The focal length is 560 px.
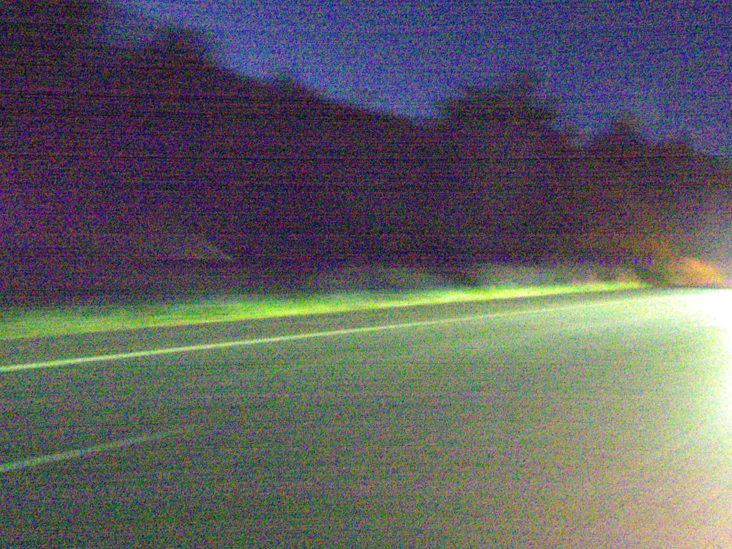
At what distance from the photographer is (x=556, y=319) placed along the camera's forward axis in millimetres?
12229

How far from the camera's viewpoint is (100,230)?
15723 mm

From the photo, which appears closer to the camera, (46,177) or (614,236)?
(46,177)

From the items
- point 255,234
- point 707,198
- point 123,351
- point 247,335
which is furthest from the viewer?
point 707,198

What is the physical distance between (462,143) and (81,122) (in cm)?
1576

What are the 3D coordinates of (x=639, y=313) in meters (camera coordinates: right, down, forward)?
(6.64, 0.91, 13.23)

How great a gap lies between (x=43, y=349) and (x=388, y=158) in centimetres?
1826

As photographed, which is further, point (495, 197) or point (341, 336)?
point (495, 197)

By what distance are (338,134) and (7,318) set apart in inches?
610

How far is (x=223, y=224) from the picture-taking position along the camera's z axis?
17103mm

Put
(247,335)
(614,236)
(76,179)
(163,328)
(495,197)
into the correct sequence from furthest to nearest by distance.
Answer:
(614,236)
(495,197)
(76,179)
(163,328)
(247,335)

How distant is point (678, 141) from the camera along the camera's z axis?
4380cm

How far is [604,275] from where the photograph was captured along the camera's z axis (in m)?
22.4

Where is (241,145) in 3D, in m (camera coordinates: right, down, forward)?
(-4.16, -4.16, 18.72)

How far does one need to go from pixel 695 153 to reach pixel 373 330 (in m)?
42.6

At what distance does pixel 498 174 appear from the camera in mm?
25930

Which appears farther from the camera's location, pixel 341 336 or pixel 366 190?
pixel 366 190

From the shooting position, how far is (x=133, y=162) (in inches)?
676

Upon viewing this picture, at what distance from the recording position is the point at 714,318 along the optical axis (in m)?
12.3

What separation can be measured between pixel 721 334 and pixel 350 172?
14342 millimetres

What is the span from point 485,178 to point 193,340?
19.0 metres

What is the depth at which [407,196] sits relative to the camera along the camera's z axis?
24.6 metres

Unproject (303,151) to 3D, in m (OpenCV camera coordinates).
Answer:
(-2.22, -4.27, 20.04)
